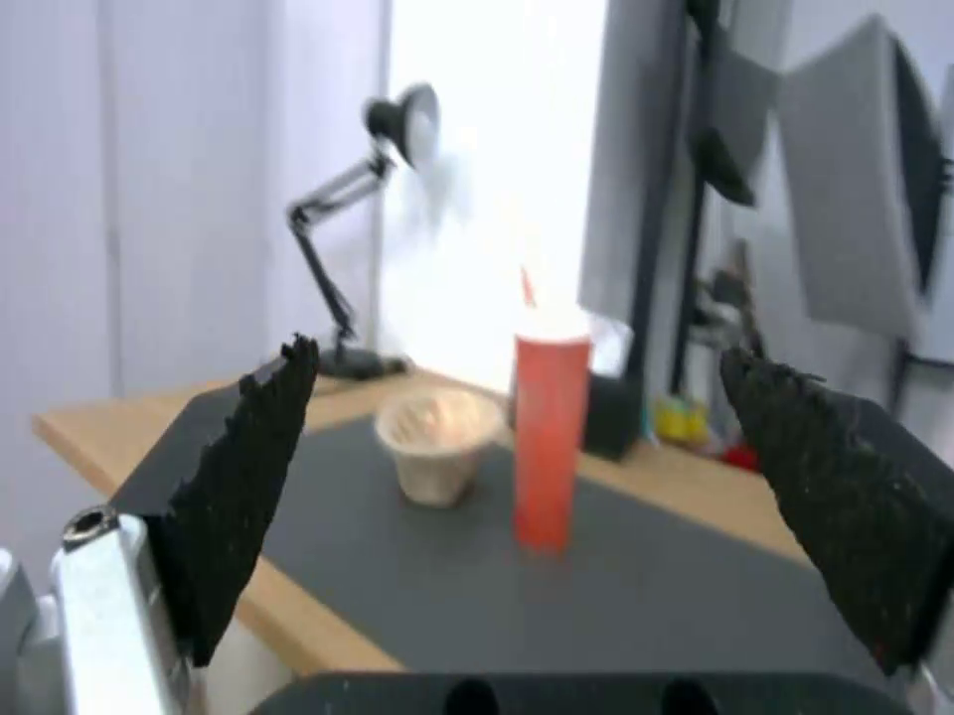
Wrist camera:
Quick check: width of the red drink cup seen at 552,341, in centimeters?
~6.8 cm

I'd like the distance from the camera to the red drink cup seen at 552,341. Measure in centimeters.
~46.5 cm

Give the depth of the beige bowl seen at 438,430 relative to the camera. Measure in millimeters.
~681 mm

